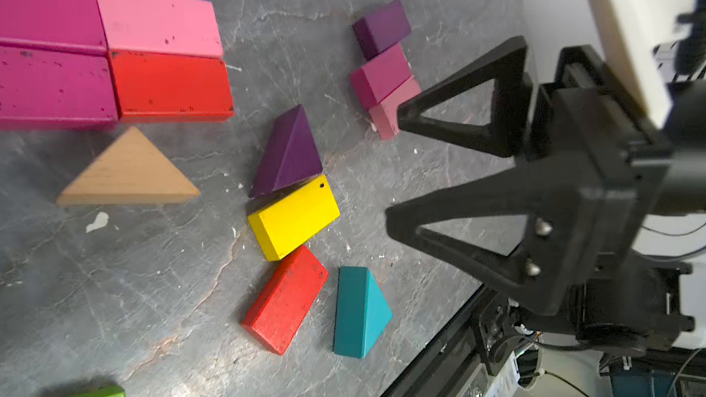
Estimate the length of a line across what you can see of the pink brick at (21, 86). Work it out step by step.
True size ≈ 3.0 cm
Opposite edges: (20, 128), (22, 49)
Apparent size = √((22 - 20)² + (128 - 49)²) = 79 px
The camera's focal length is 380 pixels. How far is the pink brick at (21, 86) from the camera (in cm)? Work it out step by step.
Distance = focal length · true size / apparent size = 380 · 3.0 / 79 = 14.4 cm
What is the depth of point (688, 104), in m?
0.156
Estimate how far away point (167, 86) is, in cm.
19.2
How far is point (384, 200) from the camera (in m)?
0.320
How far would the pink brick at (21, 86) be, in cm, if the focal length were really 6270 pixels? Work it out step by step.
Distance = focal length · true size / apparent size = 6270 · 3.0 / 79 = 238.1 cm
